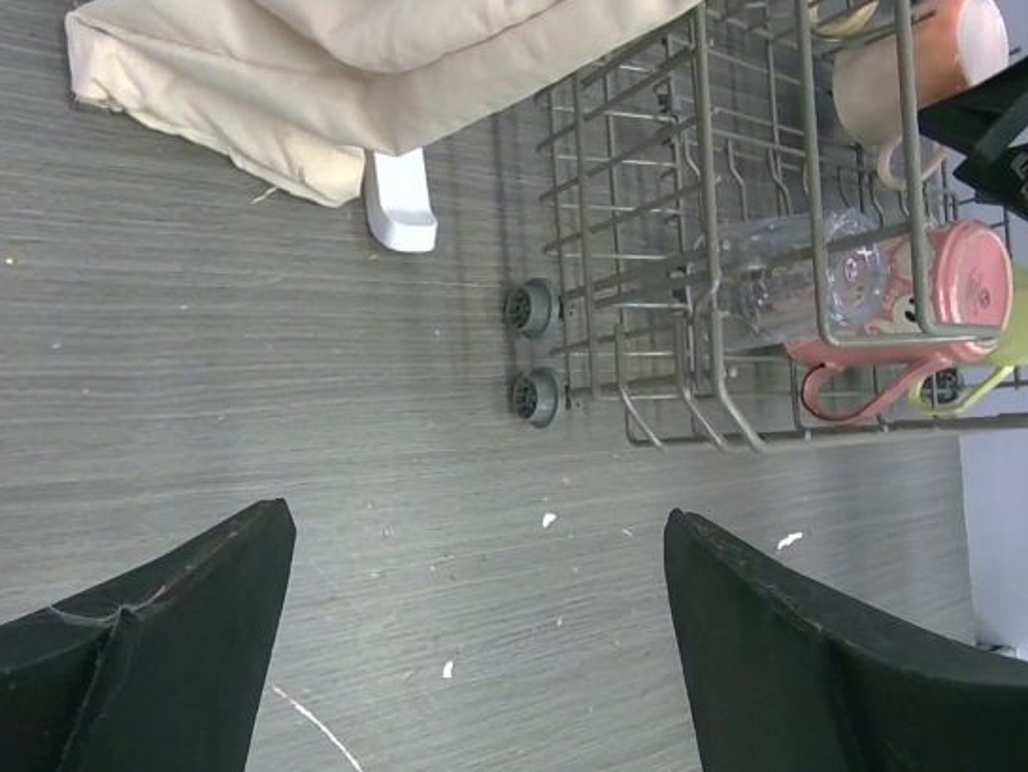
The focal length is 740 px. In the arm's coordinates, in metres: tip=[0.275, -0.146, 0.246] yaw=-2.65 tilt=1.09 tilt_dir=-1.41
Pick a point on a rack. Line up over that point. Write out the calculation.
Rack: pixel (702, 129)
Going straight down, the gripper lands at: (217, 518)
Gap right in the image ~ 0.163 m
Gap up in the image ~ 0.170 m
Image right, in the arm's axes = (cos(yaw), sin(yaw)) = (cos(-2.65), sin(-2.65)) = (-0.882, -0.472)
Image up, in the arm's axes = (-sin(yaw), cos(yaw)) = (0.472, -0.882)
Move = gap right * image right + gap up * image up = 0.163 * (-0.882, -0.472) + 0.170 * (0.472, -0.882) = (-0.064, -0.227) m
New position = tip + move = (0.275, -0.146) + (-0.064, -0.227) = (0.211, -0.373) m
Length of the move = sqrt((-0.064)**2 + (-0.227)**2) = 0.236 m
Lined up before the move (within 0.02 m)? 0.236 >= 0.02, so no
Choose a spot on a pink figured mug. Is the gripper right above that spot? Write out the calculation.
Pink figured mug: pixel (970, 261)
Going straight down, the gripper lands at: (217, 518)
Gap right in the image ~ 0.389 m
Gap up in the image ~ 0.154 m
Image right, in the arm's axes = (cos(yaw), sin(yaw)) = (cos(-2.65), sin(-2.65)) = (-0.882, -0.472)
Image up, in the arm's axes = (-sin(yaw), cos(yaw)) = (0.472, -0.882)
Move = gap right * image right + gap up * image up = 0.389 * (-0.882, -0.472) + 0.154 * (0.472, -0.882) = (-0.270, -0.319) m
New position = tip + move = (0.275, -0.146) + (-0.270, -0.319) = (0.005, -0.465) m
Length of the move = sqrt((-0.270)**2 + (-0.319)**2) = 0.418 m
Lined up (within 0.02 m)? 0.418 >= 0.02, so no
